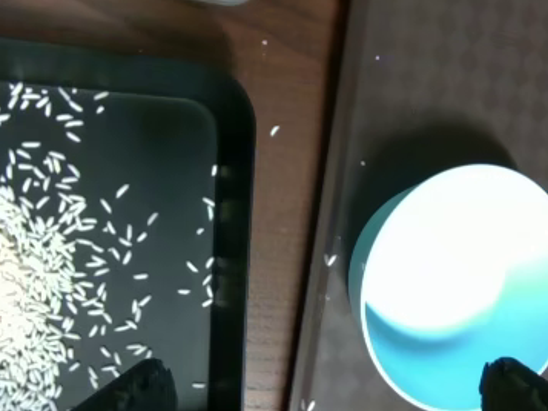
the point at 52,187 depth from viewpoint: 9 inches
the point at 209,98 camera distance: 9 inches
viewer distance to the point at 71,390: 9 inches
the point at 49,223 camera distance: 9 inches
